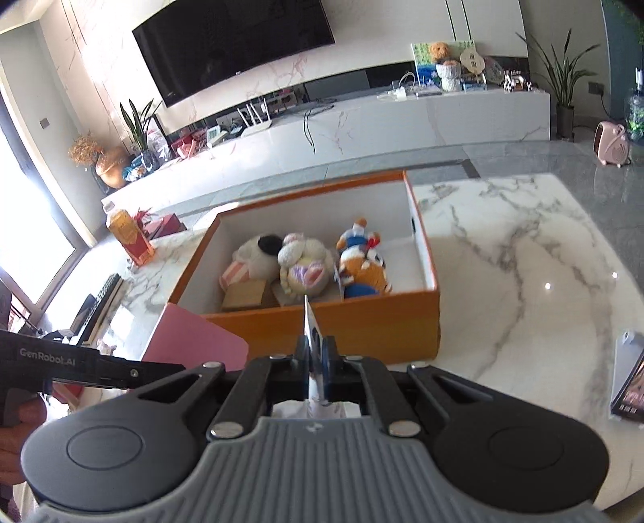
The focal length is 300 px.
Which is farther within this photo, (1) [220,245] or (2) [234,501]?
(1) [220,245]

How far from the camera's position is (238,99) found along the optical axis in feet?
5.44

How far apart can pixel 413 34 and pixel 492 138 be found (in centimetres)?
73.1

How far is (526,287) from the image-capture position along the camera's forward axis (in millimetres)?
293

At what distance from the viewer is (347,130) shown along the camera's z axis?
1500 millimetres

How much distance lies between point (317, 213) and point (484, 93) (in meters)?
1.43

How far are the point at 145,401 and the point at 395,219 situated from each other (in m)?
0.40

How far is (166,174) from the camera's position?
1.84 meters

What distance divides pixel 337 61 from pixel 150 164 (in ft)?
4.84

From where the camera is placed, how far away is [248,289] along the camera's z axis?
1.211 ft

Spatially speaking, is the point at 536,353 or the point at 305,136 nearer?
the point at 536,353

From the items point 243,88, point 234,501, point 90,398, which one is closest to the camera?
point 234,501

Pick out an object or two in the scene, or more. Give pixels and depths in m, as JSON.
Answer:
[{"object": "television", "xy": [232, 44], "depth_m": 1.305}]

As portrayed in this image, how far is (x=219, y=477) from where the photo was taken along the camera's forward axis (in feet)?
0.14

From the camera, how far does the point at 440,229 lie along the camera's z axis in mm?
408

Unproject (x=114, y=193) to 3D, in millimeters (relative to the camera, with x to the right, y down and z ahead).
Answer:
(-1673, -640, 2011)

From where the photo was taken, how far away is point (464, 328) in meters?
0.29

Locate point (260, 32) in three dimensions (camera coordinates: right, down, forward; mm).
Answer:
(-317, -1305, 1245)
